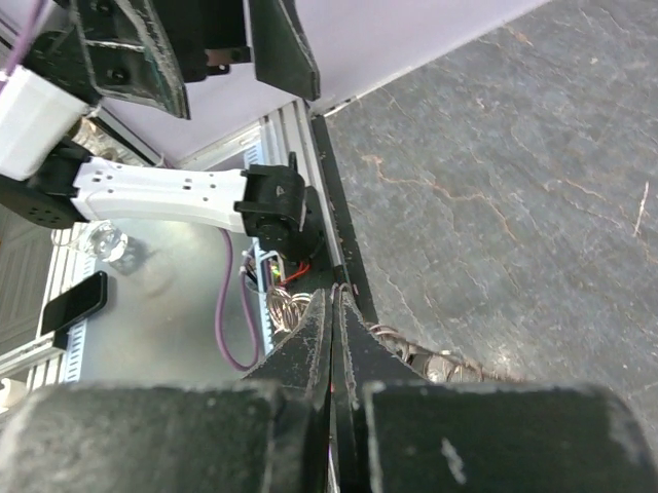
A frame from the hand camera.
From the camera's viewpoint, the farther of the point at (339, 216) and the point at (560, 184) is the point at (339, 216).
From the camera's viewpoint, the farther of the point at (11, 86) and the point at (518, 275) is the point at (518, 275).
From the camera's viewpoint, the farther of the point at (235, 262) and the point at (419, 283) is the point at (235, 262).
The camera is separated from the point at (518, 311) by 18.5 in.
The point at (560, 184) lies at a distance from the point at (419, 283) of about 8.0 in.
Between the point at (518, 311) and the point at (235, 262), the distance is 16.1 in.
